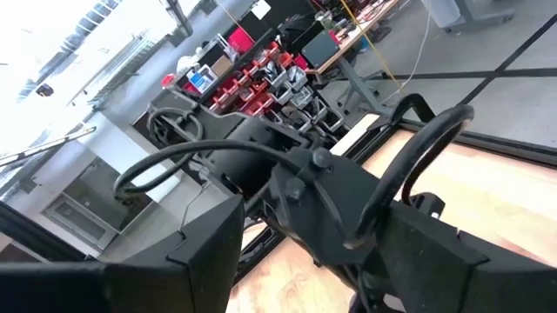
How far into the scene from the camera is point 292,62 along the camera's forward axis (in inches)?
90.95

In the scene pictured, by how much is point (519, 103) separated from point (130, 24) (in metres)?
4.62

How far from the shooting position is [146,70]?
15.481ft

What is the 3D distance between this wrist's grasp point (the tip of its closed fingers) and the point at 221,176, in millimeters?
134

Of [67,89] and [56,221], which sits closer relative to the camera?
[67,89]

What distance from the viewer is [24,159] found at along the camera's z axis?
4.38 m

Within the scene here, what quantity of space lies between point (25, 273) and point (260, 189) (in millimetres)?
187

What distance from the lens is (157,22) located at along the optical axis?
4.37 metres

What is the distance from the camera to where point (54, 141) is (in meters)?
4.60

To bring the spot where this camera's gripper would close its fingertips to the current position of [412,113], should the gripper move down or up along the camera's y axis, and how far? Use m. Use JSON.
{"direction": "up", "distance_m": 0.123}

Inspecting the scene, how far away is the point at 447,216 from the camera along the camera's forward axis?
1.361ft

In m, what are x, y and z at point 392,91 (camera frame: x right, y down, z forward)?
(1.149, -0.689, 2.871)

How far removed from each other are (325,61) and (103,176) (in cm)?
460.4

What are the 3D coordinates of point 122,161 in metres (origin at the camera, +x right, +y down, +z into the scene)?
(-2.850, 0.041, 5.068)

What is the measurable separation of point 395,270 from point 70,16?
4.46 metres

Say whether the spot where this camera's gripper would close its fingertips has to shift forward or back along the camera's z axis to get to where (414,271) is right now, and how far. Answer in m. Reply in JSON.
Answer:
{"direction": "back", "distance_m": 0.032}

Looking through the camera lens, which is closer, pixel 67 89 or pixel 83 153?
pixel 67 89

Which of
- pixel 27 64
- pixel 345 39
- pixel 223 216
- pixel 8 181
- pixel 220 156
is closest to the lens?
pixel 223 216

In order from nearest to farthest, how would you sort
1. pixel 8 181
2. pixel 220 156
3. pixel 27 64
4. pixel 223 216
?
pixel 223 216
pixel 220 156
pixel 27 64
pixel 8 181

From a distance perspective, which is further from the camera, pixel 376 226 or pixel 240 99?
pixel 240 99

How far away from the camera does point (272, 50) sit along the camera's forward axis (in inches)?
87.12

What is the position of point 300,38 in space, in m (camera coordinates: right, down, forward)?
(0.164, -0.940, 2.193)

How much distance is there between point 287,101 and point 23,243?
197.3 cm

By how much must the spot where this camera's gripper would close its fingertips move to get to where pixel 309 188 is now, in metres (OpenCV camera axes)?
(0.007, -0.001, 0.057)

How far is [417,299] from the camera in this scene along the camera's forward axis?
0.08 m

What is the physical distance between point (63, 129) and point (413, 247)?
588.3 cm

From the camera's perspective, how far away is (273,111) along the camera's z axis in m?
2.40
